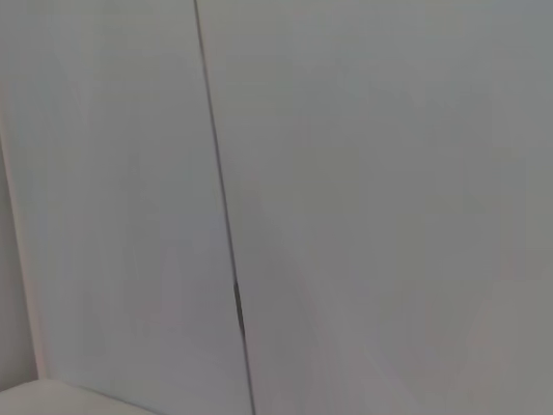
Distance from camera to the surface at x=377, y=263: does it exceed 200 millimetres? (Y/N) Y.
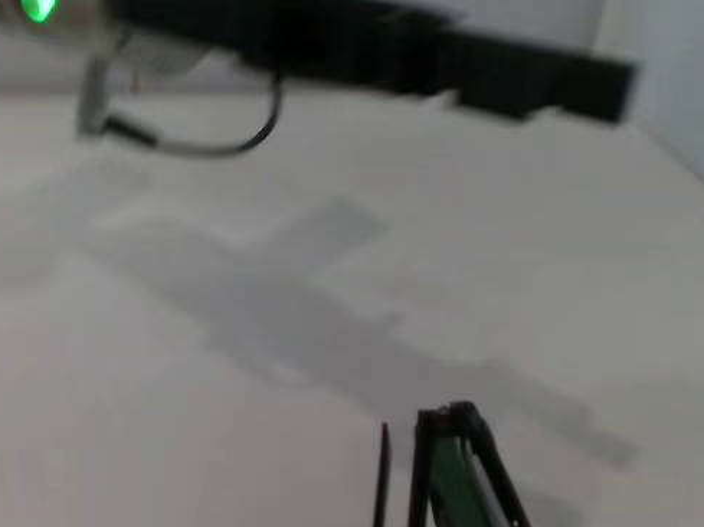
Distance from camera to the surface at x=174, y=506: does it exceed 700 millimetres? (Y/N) N.
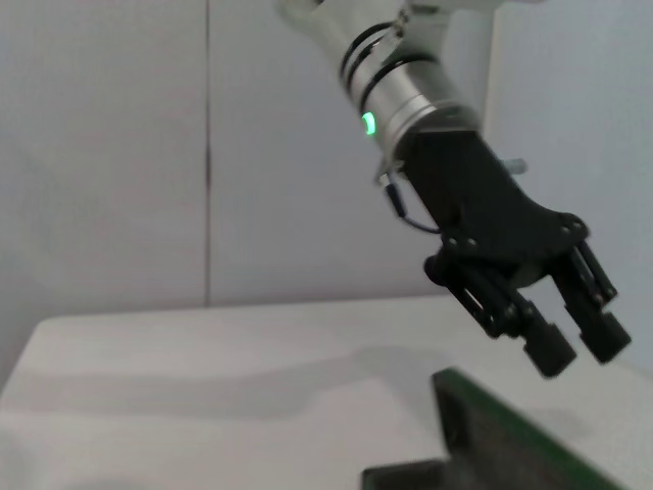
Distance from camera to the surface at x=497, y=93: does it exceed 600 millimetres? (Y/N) Y.
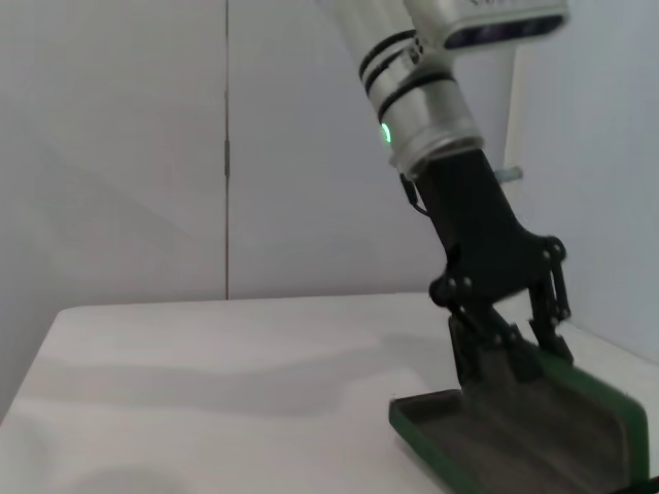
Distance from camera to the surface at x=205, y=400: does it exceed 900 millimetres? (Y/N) N.
